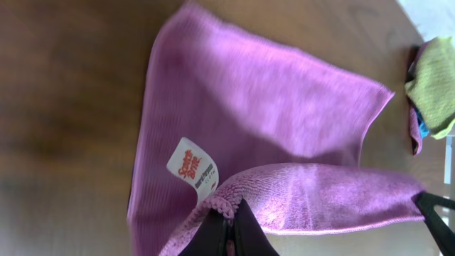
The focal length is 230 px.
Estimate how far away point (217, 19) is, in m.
0.18
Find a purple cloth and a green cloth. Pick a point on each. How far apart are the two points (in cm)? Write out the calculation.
Purple cloth: pixel (271, 107), depth ≈ 21.7 cm
Green cloth: pixel (430, 89), depth ≈ 44.4 cm
Offset across the image ≈ 35.6 cm
Depth offset = 44.4 − 21.7 = 22.7 cm
Distance = √(offset across the image² + depth offset²) = √(35.6² + 22.7²) = 42.2 cm
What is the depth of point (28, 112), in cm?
11.3
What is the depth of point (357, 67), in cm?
33.4
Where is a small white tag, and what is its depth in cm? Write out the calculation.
Pixel: (192, 166)
Opposite edges: (181, 178), (208, 155)
Span in pixels = √((208 − 181)² + (178 − 155)²) = 35 px
Physical span ≈ 2.6 cm
Depth = focal length × physical span ÷ span in pixels = 230 × 2.6 ÷ 35 = 17.1 cm
